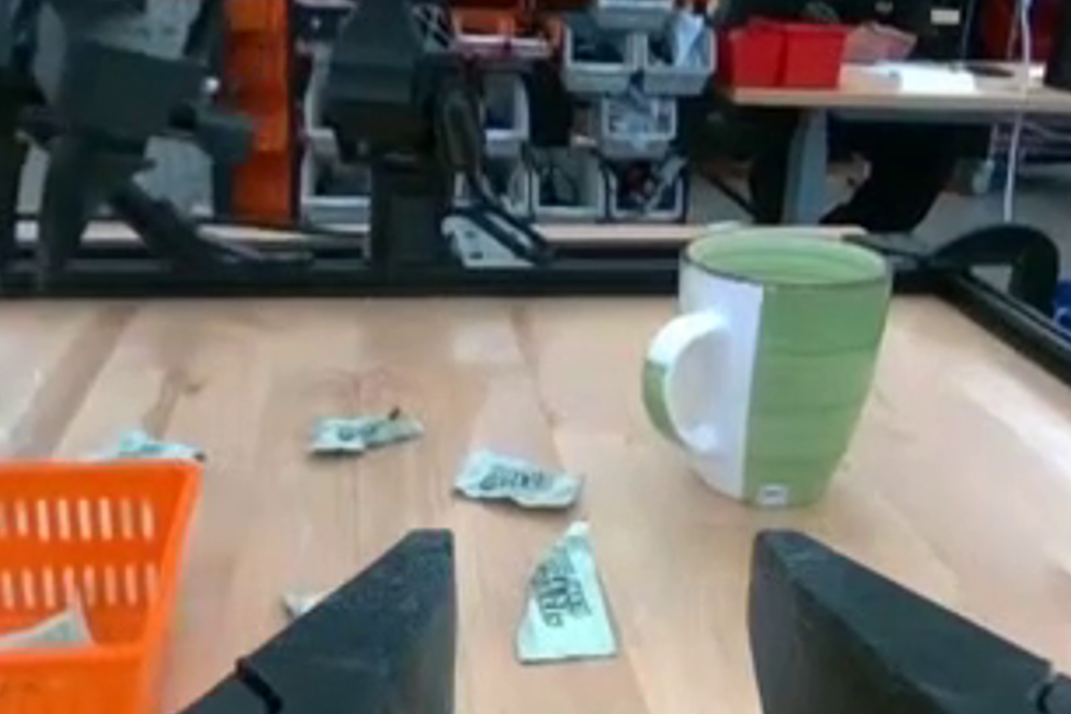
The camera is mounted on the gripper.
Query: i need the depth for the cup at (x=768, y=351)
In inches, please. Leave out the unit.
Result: 17.8
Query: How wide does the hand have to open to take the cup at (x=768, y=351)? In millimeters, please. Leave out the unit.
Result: 90
